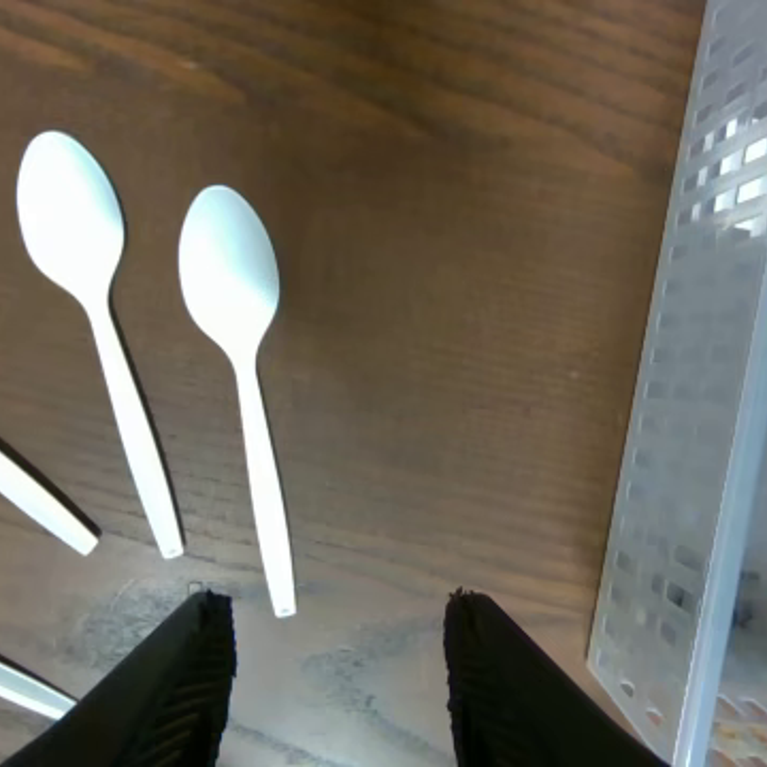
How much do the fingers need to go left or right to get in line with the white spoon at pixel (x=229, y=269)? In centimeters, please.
left by 3.9 cm
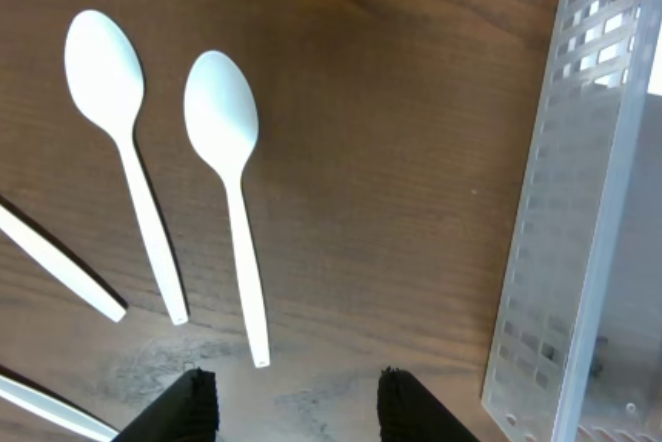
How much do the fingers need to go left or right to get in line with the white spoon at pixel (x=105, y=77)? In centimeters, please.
left by 9.6 cm
